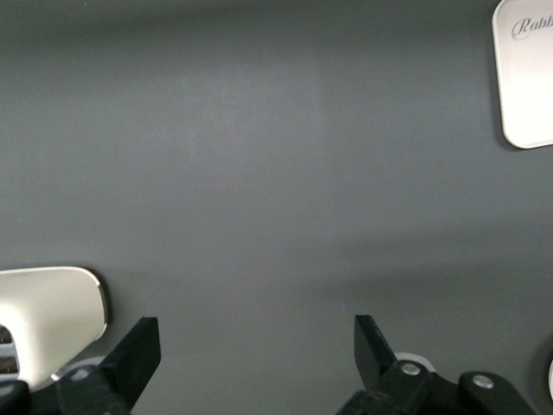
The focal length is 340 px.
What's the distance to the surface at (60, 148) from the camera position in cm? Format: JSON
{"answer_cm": 55.4}
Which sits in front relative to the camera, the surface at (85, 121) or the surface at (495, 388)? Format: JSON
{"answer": "surface at (495, 388)"}
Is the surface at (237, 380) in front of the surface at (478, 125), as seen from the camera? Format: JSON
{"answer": false}
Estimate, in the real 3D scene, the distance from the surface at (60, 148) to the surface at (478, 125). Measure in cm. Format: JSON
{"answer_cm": 67.0}
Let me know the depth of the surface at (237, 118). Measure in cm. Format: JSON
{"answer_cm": 52.8}
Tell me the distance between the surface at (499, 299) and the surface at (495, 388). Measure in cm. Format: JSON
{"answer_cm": 54.1}
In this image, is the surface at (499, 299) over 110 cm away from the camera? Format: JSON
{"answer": false}
